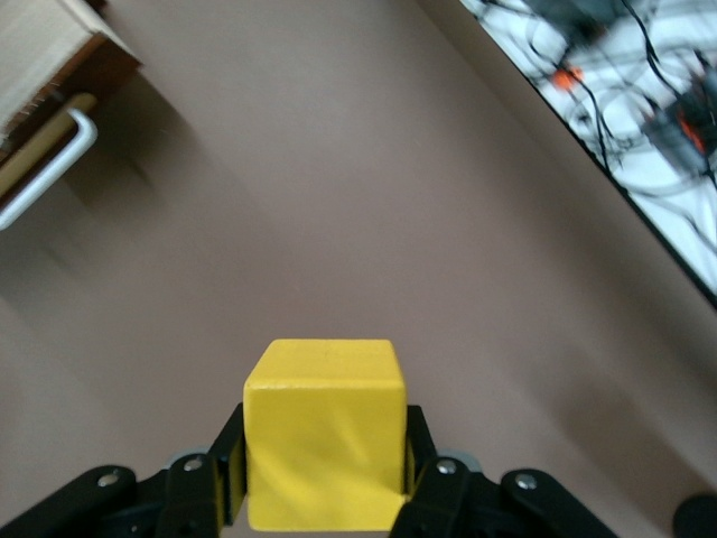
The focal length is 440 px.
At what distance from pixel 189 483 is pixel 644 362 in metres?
0.655

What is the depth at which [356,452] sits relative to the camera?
134mm

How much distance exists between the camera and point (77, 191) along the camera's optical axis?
0.597m

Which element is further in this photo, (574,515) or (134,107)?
(134,107)

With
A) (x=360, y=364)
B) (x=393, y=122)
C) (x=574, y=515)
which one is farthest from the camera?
(x=393, y=122)

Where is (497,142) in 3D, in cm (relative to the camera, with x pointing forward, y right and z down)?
(58.2, 18.4, -17.2)

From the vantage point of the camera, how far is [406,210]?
0.590 metres

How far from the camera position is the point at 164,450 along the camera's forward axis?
2.019 ft

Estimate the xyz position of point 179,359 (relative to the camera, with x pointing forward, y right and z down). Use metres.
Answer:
(0.608, -0.255, 0.124)

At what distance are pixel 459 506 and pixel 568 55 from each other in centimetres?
57.8

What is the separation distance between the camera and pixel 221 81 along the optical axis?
0.586m

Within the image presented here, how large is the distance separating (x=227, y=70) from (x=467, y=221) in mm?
385

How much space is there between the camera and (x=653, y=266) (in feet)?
1.923

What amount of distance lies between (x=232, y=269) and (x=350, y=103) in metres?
0.277

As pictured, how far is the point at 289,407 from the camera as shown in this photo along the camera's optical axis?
134 millimetres

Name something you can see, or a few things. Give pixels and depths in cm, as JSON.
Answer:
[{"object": "block", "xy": [326, 430], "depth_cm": 13.4}, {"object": "handle", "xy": [52, 175], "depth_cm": 45.3}]

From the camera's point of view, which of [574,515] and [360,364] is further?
[360,364]

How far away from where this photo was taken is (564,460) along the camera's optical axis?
0.603 m
